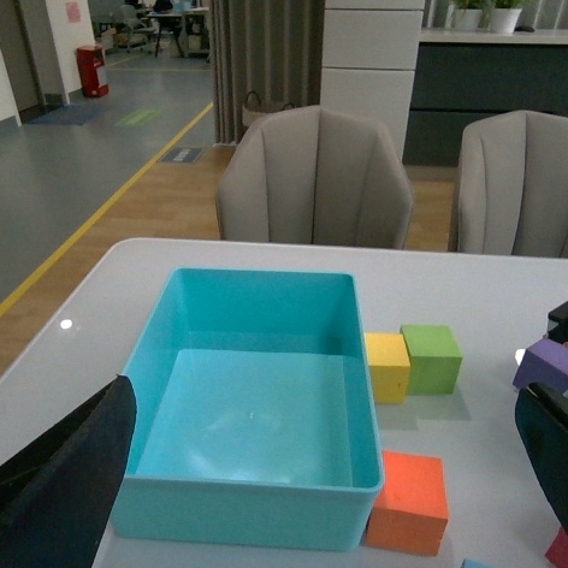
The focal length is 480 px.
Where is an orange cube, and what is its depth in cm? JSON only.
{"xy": [408, 518], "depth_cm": 39.1}
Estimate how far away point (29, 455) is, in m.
0.07
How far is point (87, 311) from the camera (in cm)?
74.4
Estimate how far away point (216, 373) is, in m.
0.61
